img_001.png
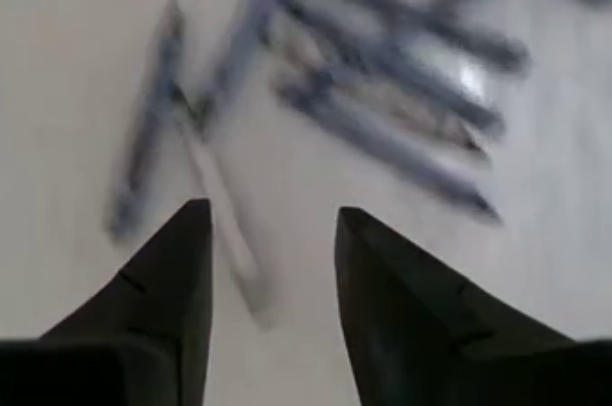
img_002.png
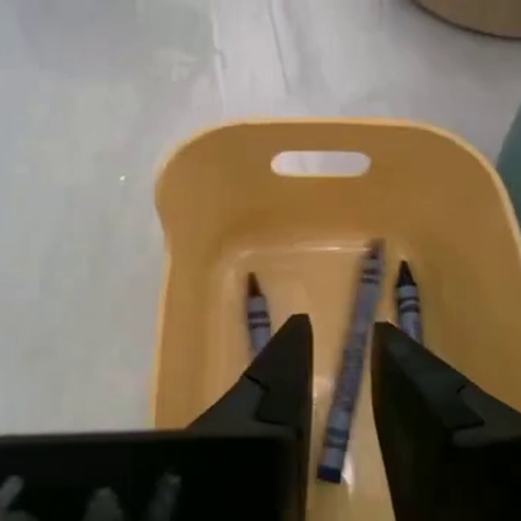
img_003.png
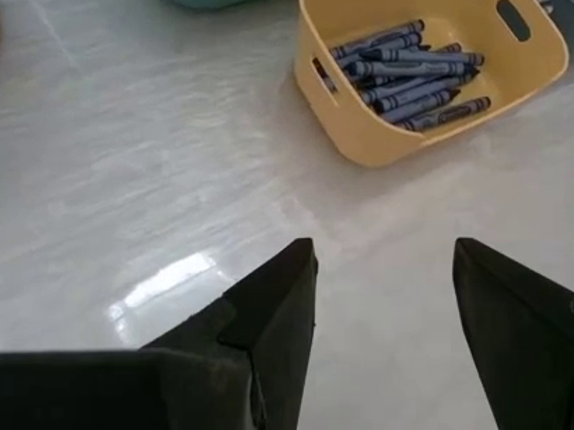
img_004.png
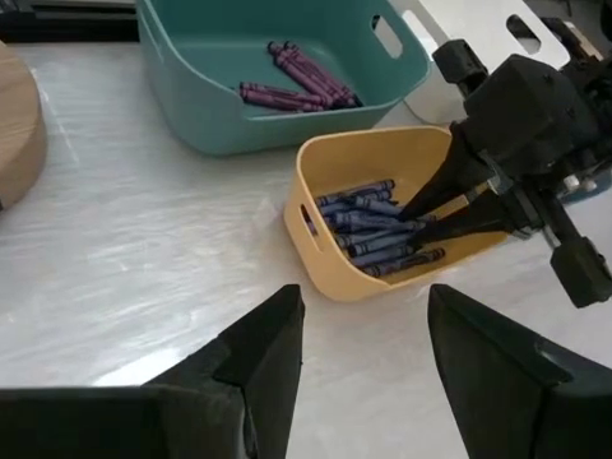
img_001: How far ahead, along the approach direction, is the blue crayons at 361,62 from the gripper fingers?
~10.6 centimetres.

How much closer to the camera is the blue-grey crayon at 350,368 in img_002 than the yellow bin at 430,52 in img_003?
12.7 centimetres.

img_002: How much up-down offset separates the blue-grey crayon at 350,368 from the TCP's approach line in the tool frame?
Down by 4.0 centimetres.

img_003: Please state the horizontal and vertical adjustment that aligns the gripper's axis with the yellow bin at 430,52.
Right by 4.7 centimetres and up by 3.4 centimetres.

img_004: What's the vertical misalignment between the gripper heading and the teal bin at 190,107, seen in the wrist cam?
Up by 4.2 centimetres.

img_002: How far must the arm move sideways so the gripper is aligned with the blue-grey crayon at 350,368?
Right by 0.9 centimetres.

